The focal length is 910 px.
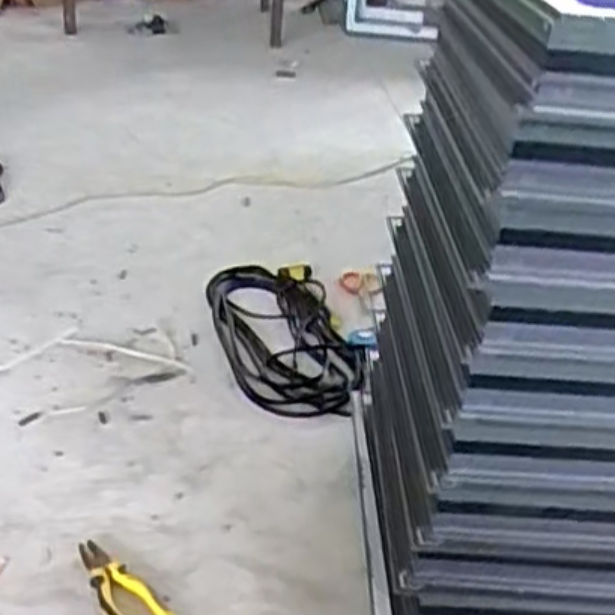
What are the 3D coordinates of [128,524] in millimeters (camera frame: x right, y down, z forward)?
(-256, 309, 1279)

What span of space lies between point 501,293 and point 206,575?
2.010 feet

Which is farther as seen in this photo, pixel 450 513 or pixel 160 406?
pixel 160 406

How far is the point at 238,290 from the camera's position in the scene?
1872mm

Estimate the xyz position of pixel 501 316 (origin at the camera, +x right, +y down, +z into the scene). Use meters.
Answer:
(0.183, 0.009, 0.857)

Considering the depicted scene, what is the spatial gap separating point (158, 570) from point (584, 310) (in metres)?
0.689

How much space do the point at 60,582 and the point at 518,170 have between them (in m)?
0.782

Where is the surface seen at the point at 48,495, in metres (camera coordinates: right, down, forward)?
(-0.381, 0.277, 1.317)

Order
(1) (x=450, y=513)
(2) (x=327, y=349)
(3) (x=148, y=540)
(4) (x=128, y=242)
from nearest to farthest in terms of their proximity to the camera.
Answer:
(1) (x=450, y=513) → (3) (x=148, y=540) → (2) (x=327, y=349) → (4) (x=128, y=242)

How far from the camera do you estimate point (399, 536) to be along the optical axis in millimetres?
1010

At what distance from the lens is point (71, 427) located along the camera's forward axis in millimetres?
1445

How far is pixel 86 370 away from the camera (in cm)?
158.6

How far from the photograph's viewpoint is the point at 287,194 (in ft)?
7.580

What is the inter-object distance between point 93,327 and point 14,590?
617 millimetres

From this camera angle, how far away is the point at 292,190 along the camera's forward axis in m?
2.312

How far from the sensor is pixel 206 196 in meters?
2.158

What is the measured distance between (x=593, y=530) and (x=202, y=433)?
2.181 feet

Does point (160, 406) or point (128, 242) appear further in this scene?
point (128, 242)

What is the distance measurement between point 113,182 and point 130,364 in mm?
658

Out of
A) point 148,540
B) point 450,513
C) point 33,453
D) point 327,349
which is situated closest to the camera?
point 450,513

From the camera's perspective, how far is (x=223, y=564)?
1.228 m

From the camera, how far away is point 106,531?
4.141 feet
